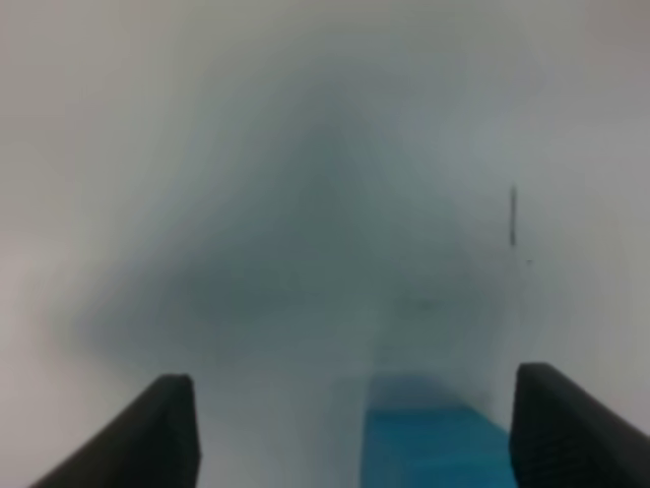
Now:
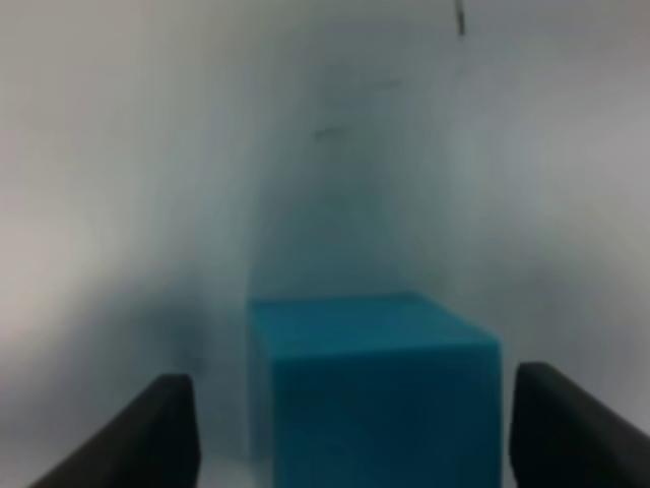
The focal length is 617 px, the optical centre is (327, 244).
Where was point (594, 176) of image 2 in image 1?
[593, 349]
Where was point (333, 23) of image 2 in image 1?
[431, 256]
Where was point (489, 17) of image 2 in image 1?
[526, 249]
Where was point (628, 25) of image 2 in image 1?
[614, 252]
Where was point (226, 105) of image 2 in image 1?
[366, 308]
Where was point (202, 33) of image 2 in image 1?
[354, 265]
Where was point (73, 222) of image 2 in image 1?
[272, 383]
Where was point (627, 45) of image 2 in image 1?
[614, 264]
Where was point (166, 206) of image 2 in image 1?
[326, 372]
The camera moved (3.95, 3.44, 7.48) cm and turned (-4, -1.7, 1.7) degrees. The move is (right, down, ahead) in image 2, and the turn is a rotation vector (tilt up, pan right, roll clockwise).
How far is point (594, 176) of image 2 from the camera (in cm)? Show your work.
In image 1: (593, 349)
Lens distortion: small
Corrected for the turn = (593, 349) rotated by (4, 1.7, -1.7) degrees = (615, 298)
Shift in y = 298 - 176 = 122 px
Pixels from centre = 298 - 244 = 54 px
Depth = (focal length * move down - pixels from centre * move ahead) / shift = (617 * 3.44 - 54 * 7.48) / 122 = (2122.48 - 403.92) / 122 = 1718.56 / 122 = 14.1 cm
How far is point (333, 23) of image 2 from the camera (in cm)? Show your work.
In image 1: (431, 256)
Lens distortion: small
Corrected for the turn = (431, 256) rotated by (4, 1.7, -1.7) degrees = (450, 209)
Shift in y = 209 - 23 = 186 px
Pixels from centre = 209 - 244 = -35 px
Depth = (focal length * move down - pixels from centre * move ahead) / shift = (617 * 3.44 - (-35) * 7.48) / 186 = (2122.48 - (-261.8)) / 186 = 2384.28 / 186 = 12.8 cm
